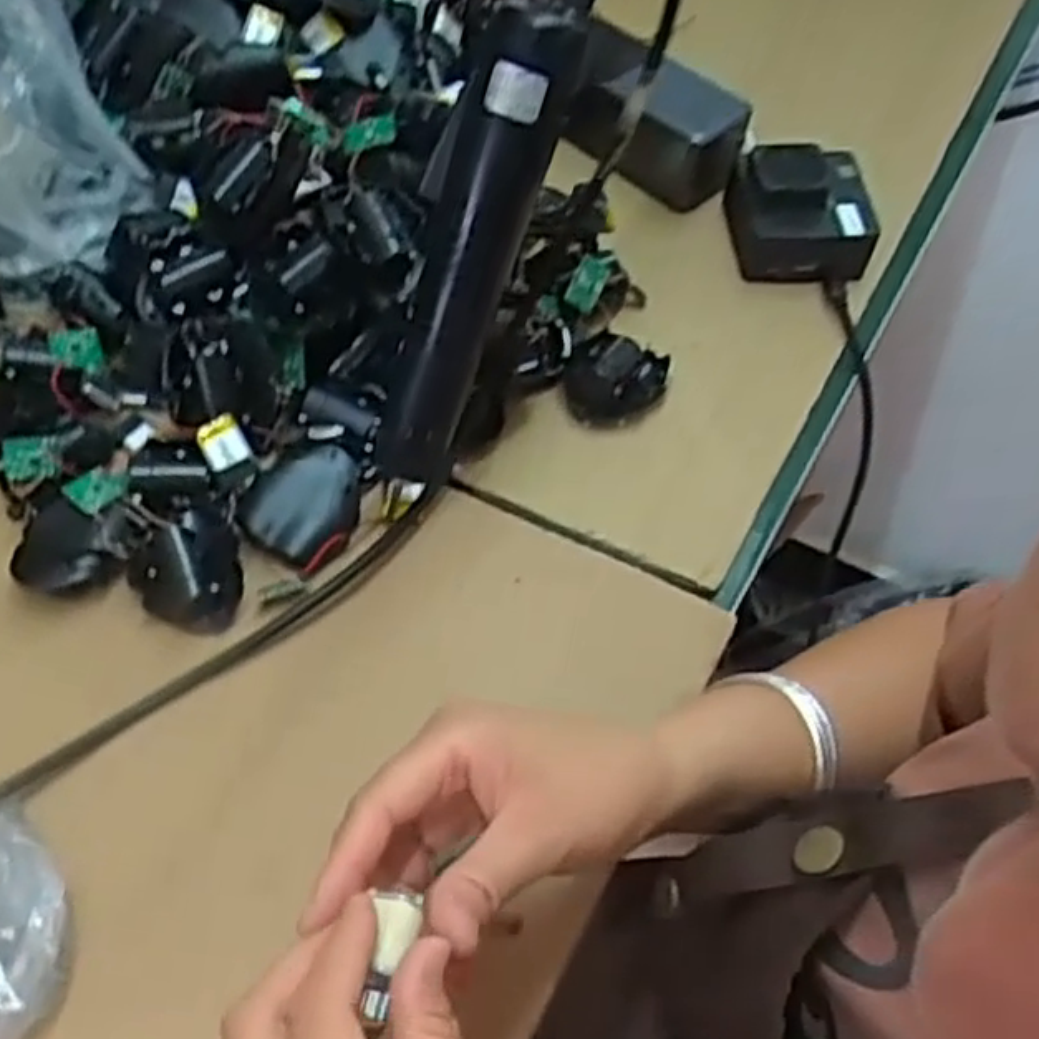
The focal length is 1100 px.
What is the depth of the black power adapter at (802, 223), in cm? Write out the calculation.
Endpoints: (723, 212), (875, 213)
Physical size: about 8.9 cm
Size in the image = sqrt((875 - 723)^2 + (213 - 212)^2) = 152 px
Distance = focal length * physical size / size in the image = 1100 * 8.9 / 152 = 64.4 cm
